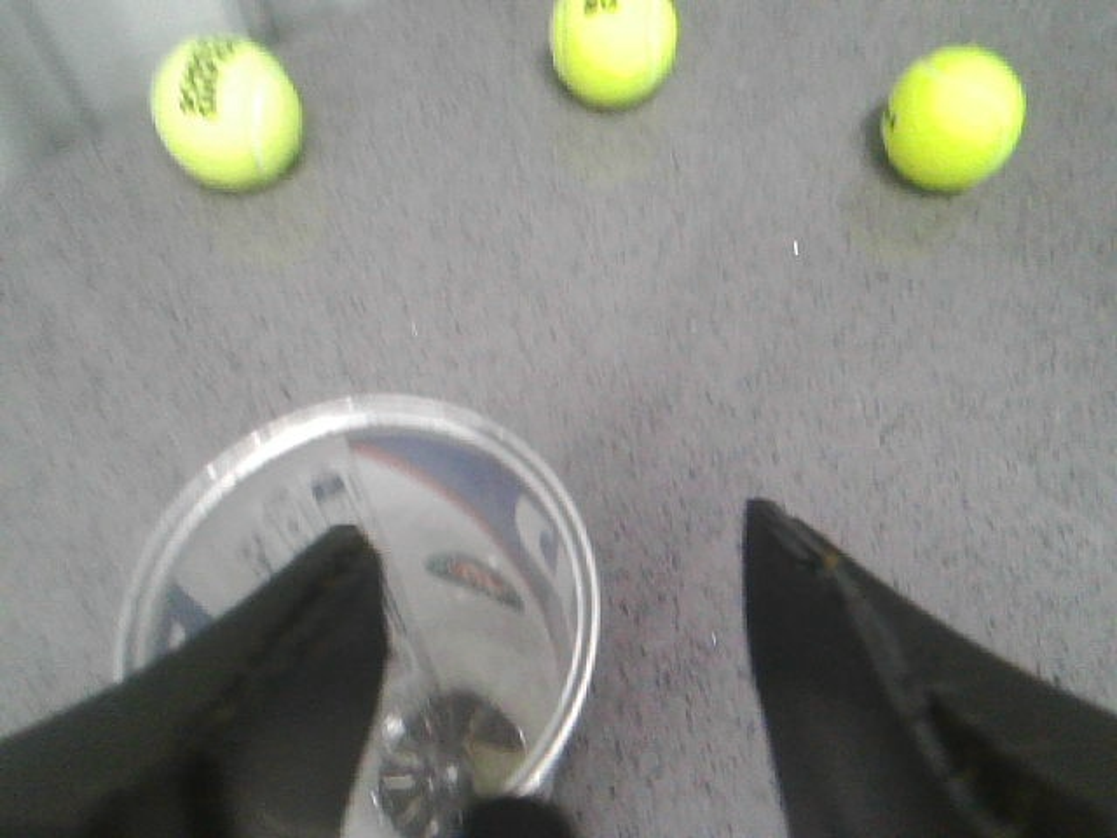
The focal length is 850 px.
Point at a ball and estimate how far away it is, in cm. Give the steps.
Pixel: (227, 112)
Opposite edges: (226, 37), (226, 189)
Size in pixels = 189 − 37 = 152 px
Actual size ≈ 7.0 cm
Depth = focal length × actual size / size in pixels = 850 × 7.0 / 152 = 39.1 cm
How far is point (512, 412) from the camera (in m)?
0.388
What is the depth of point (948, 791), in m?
0.071
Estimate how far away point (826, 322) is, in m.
0.416
